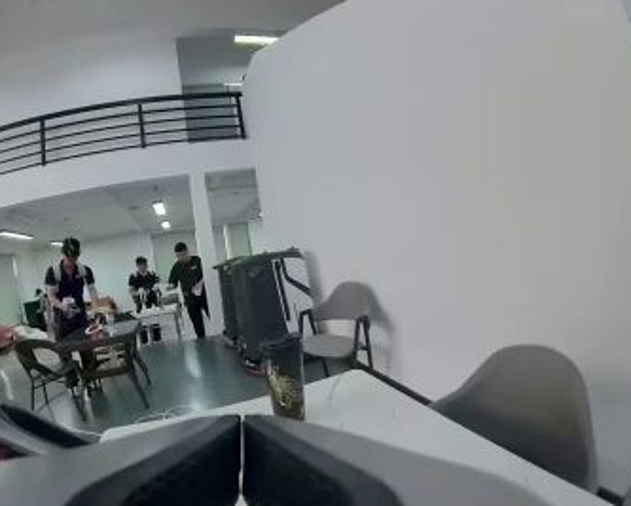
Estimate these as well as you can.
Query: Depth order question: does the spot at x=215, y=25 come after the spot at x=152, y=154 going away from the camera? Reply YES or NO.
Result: YES.
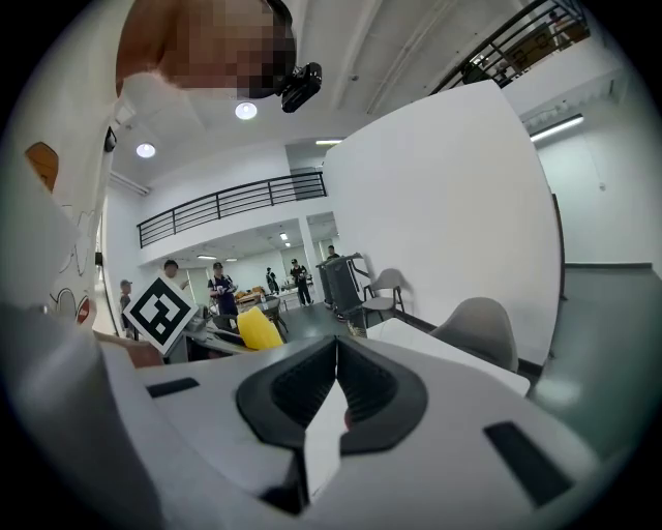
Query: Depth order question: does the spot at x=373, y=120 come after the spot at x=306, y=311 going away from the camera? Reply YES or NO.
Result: YES.
